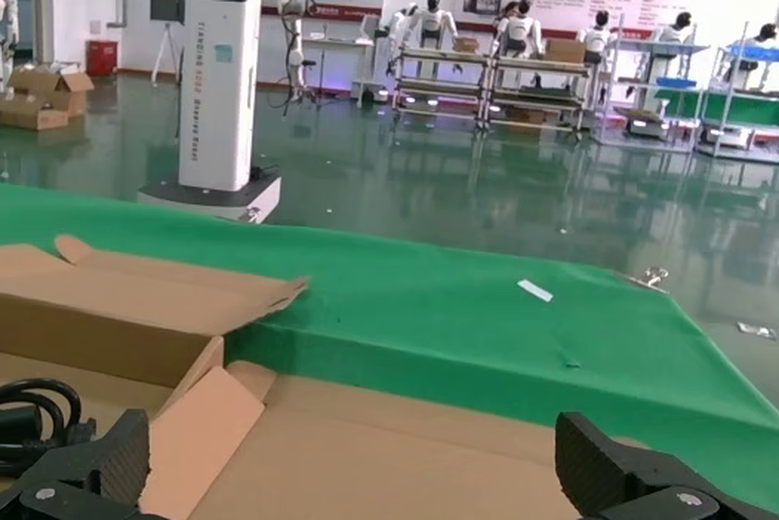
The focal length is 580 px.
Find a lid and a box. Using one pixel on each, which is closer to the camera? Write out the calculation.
Lid: pixel (154, 292), depth: about 57.8 cm
Box: pixel (560, 51), depth: about 579.8 cm
Comparison: 57.8 < 579.8
Closer: lid
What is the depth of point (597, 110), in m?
5.805
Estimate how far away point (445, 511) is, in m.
0.354
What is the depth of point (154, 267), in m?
0.668
